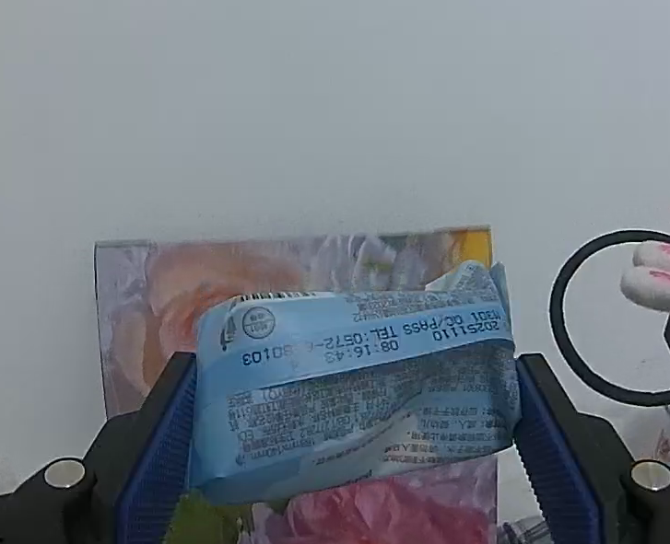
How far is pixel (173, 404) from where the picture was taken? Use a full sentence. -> The z-distance from the camera to pixel (173, 404) is 96 millimetres.
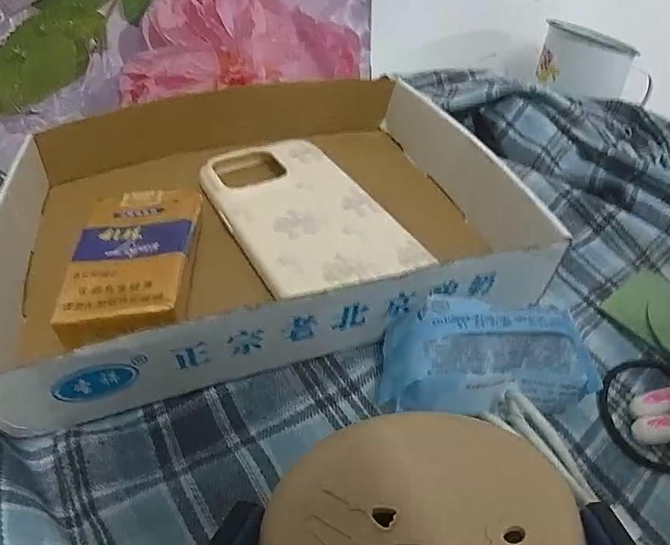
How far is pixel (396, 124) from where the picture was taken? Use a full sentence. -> The z-distance from the camera to pixel (396, 124) is 316 millimetres.
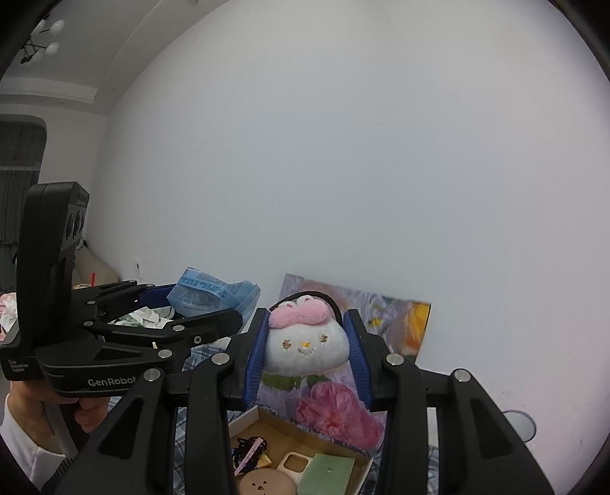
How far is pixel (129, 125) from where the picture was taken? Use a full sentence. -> The z-distance from the camera to pixel (129, 125) is 1103 millimetres.
